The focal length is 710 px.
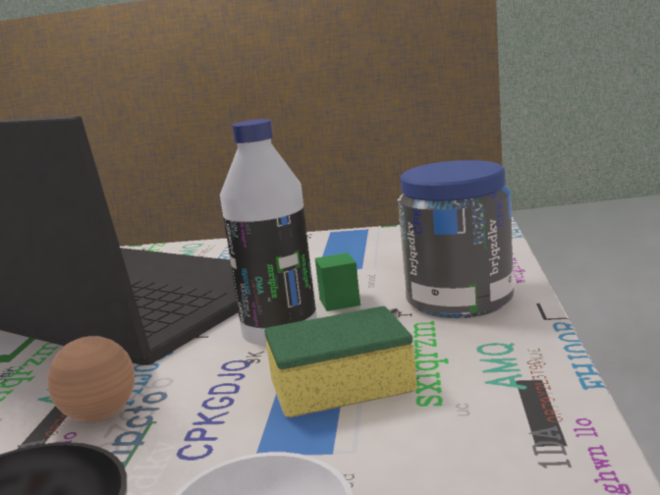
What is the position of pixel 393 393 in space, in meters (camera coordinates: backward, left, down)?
(-0.465, -0.041, 0.095)

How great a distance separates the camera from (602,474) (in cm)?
37.2

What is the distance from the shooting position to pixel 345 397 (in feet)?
1.502

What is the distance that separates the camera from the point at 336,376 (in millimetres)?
452

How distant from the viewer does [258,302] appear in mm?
552

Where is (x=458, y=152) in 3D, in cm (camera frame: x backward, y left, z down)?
(-98.6, -17.5, -13.0)

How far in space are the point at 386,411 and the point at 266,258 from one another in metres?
0.154

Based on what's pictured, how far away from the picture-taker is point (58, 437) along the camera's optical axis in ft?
1.502

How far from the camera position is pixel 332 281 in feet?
2.003

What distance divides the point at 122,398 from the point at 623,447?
0.989 feet

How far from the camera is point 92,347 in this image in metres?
0.457

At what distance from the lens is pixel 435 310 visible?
0.574m

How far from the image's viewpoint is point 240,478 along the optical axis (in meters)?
0.374

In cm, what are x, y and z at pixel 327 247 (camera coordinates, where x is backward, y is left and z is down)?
(-79.7, 0.3, 0.0)

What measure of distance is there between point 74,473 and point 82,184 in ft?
0.669

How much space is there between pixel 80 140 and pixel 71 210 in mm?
62

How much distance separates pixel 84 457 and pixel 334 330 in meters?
0.177
